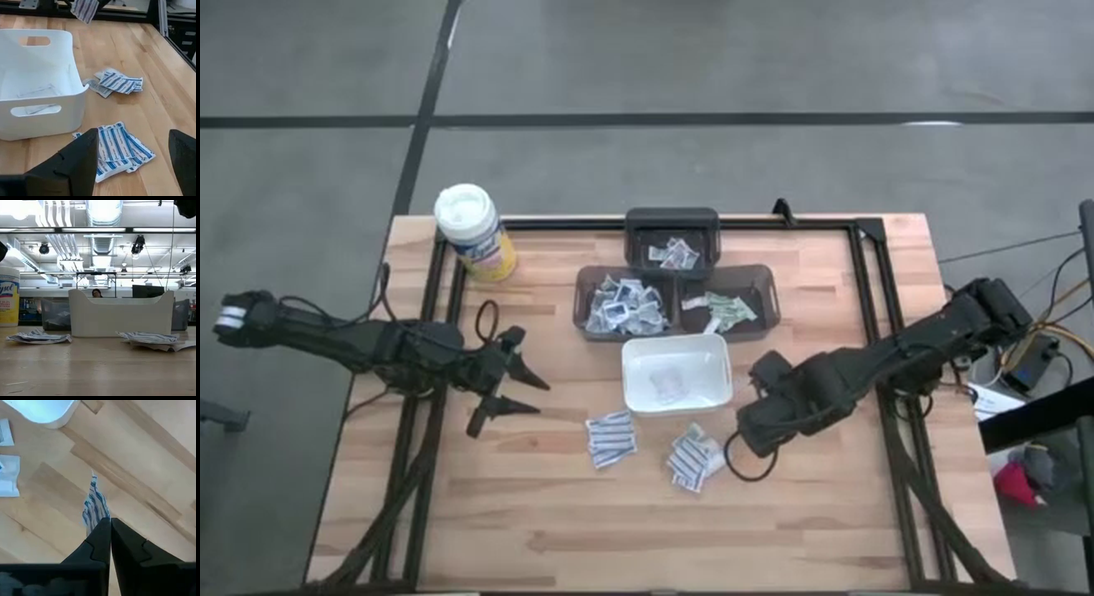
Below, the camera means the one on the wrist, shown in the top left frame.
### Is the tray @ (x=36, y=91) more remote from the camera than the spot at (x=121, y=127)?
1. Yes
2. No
1. Yes

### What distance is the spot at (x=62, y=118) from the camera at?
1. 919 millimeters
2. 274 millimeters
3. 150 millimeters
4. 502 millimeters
2. 274 millimeters

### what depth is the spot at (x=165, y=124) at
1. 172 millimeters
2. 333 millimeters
2. 333 millimeters

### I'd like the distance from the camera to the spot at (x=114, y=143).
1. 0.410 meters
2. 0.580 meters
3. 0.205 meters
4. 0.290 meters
4. 0.290 meters

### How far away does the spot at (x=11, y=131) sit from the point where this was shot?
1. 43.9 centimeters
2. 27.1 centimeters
2. 27.1 centimeters

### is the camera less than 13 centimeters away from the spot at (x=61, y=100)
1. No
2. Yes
1. No

